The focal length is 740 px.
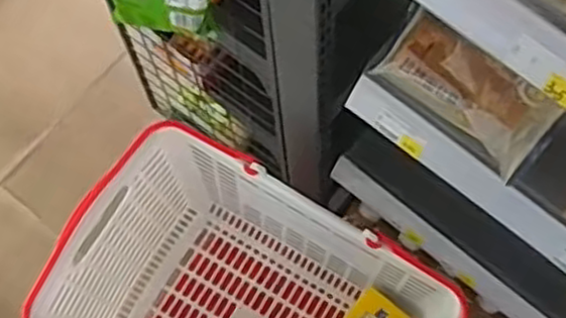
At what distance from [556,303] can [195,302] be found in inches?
21.54

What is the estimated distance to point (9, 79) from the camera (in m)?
1.56

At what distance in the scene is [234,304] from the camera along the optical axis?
1001mm

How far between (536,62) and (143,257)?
625mm

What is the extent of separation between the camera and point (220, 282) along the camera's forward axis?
3.304ft

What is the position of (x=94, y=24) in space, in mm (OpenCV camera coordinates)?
(-386, -272, 1558)

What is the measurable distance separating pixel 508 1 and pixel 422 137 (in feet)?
0.85

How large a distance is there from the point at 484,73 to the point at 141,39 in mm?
570

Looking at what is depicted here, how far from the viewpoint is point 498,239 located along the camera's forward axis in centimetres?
112.3

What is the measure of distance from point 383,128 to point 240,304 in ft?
1.19

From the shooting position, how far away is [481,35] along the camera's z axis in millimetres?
552

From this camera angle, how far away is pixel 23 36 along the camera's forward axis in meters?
1.58

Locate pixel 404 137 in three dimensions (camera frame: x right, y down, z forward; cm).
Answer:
(12.7, -2.1, 77.2)

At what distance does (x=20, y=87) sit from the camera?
155.9 centimetres

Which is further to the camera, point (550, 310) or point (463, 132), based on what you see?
point (550, 310)

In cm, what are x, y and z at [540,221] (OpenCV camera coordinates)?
(26.3, 6.4, 74.1)

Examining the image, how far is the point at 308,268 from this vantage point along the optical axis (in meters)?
0.99

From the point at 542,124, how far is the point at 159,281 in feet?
1.83

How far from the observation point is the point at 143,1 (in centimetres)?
73.6
